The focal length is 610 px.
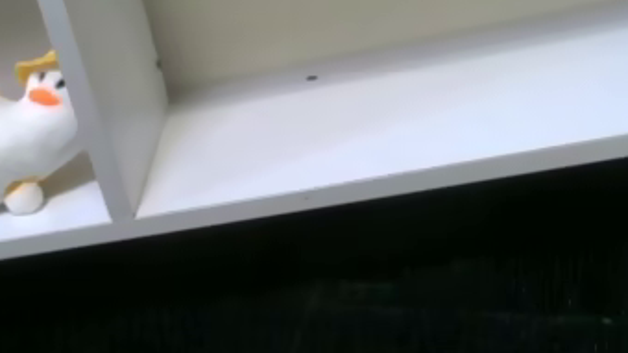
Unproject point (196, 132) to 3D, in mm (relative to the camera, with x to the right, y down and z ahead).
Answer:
(-80, -30, 401)

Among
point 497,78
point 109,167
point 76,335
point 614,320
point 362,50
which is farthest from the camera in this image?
point 362,50

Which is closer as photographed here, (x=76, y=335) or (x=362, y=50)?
(x=76, y=335)

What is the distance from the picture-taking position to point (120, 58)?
1.124ft

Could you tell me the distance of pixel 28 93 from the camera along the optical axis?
0.319 m

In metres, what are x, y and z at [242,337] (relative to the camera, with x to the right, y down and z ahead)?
(-0.042, 0.093, 0.349)

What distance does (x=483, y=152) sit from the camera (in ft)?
1.061

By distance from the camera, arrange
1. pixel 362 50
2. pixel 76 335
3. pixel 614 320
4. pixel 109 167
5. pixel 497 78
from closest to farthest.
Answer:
pixel 109 167 → pixel 614 320 → pixel 76 335 → pixel 497 78 → pixel 362 50

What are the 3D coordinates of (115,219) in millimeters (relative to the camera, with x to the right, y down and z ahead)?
(-106, 23, 310)

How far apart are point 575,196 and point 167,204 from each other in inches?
10.57

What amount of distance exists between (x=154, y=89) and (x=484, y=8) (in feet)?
0.855

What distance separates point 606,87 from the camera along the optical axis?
37.1cm

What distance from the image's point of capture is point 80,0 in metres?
0.284

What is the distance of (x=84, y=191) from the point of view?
0.338 m

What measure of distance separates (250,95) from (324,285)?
0.501 feet

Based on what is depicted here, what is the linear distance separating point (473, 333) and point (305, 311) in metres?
0.091

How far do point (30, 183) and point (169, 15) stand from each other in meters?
0.187

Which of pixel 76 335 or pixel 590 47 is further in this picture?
pixel 590 47

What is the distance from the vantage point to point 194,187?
331 millimetres

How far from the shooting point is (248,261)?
0.408 meters

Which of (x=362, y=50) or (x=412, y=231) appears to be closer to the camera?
(x=412, y=231)

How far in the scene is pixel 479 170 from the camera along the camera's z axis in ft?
1.044

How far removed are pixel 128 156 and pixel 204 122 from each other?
96mm
